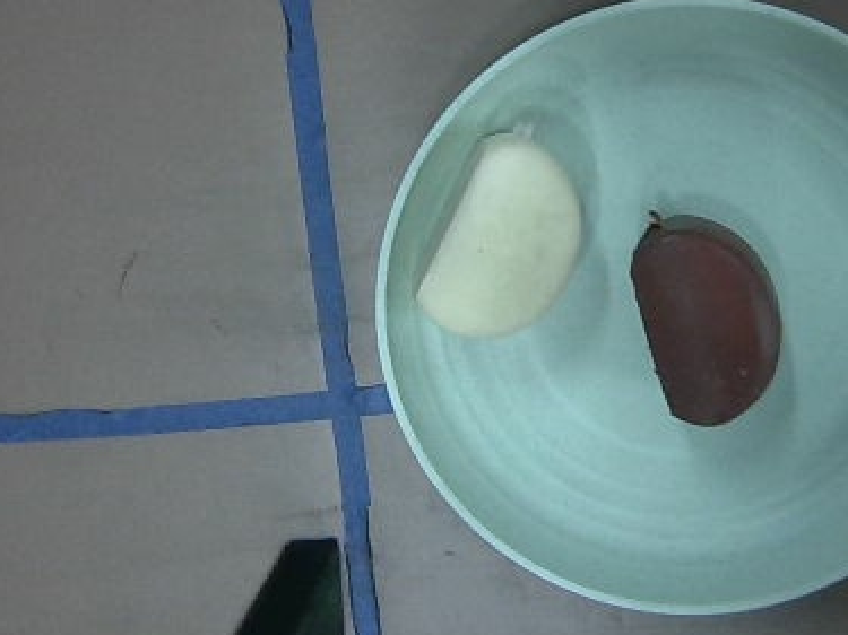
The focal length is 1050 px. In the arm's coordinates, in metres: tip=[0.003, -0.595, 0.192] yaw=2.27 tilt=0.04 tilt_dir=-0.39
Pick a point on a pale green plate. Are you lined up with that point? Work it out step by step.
Pale green plate: at (740, 114)
Where the gripper would land: (635, 306)
Error right in the picture ≈ 0.035 m
Error up in the picture ≈ 0.057 m
Picture right, in the arm's axes = (cos(yaw), sin(yaw)) = (cos(2.27), sin(2.27)) = (-0.644, 0.765)
Picture up, in the arm's axes = (-sin(yaw), cos(yaw)) = (-0.765, -0.644)
Move = error right × picture right + error up × picture up = 0.035 × (-0.644, 0.765) + 0.057 × (-0.765, -0.644) = (-0.066, -0.010) m
New position = tip + move = (0.003, -0.595) + (-0.066, -0.010) = (-0.063, -0.605) m
Distance to move = √((-0.066)² + (-0.010)²) = 0.067 m
Lined up (within 0.02 m)? 0.067 ≥ 0.02, so no
